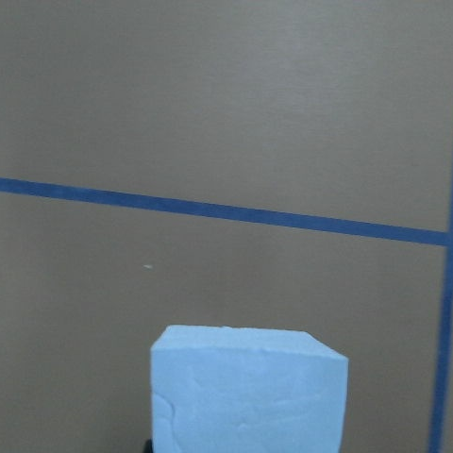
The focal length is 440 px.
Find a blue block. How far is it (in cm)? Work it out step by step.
Location: (236, 391)
Edge pixels: (152, 389), (345, 389)
Apparent span = 345 - 152 = 193 px
True span: about 6.2 cm
Distance from the camera = focal length * true span / apparent span = 440 * 6.2 / 193 = 14.1 cm
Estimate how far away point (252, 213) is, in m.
0.311
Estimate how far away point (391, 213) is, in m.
0.316
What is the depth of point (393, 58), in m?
0.331
